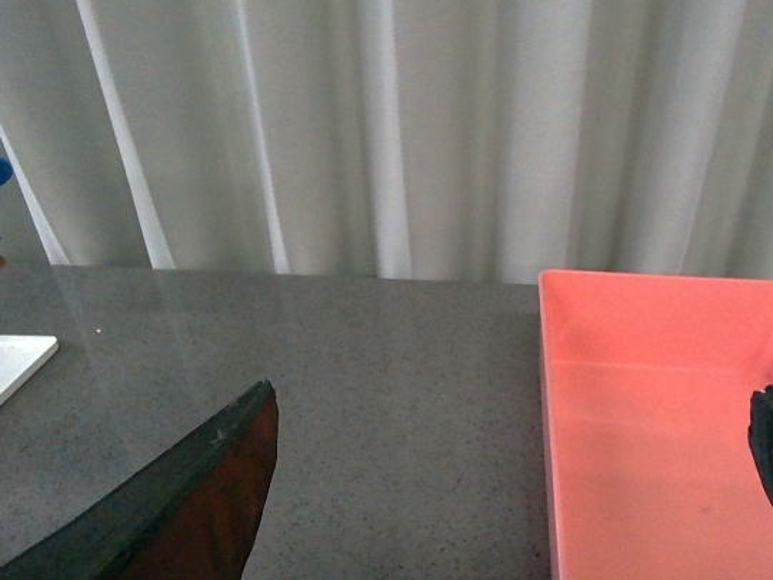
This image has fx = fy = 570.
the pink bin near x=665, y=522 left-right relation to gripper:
right
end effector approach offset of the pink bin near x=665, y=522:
0.19 meters
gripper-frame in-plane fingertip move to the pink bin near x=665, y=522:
right 0.14 meters / down 0.29 meters
